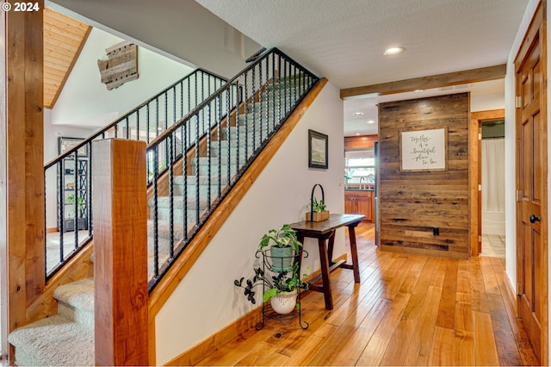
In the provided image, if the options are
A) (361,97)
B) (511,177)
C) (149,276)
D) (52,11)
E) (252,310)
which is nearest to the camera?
(149,276)

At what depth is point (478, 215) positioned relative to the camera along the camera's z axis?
463 cm

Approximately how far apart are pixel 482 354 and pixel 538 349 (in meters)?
0.32

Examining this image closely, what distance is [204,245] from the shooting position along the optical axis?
2.02m

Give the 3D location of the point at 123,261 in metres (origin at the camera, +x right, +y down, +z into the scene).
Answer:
(-0.72, 0.37, 1.48)

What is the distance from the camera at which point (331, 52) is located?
303 centimetres

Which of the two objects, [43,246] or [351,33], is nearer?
[43,246]

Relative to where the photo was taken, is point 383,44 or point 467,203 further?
point 467,203

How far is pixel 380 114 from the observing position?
5023mm

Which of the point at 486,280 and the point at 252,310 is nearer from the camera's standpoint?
the point at 252,310

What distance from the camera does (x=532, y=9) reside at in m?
2.06

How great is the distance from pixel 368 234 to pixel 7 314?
5.74 meters

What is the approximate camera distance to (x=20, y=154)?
2006 mm

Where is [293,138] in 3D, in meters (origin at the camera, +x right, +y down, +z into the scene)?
(0.18, -0.45, 3.12)

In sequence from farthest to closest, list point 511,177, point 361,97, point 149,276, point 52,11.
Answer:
1. point 52,11
2. point 361,97
3. point 511,177
4. point 149,276

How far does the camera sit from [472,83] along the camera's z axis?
3.86 metres

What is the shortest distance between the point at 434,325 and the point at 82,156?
7.21 m

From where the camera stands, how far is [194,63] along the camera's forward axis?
3883 millimetres

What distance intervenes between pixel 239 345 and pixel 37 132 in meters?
2.00

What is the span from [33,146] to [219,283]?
1536 millimetres

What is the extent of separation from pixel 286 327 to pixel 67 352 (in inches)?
56.9

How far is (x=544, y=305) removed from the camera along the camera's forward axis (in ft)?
5.72

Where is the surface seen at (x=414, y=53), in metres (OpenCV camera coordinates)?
(1.34, -1.25, 3.03)
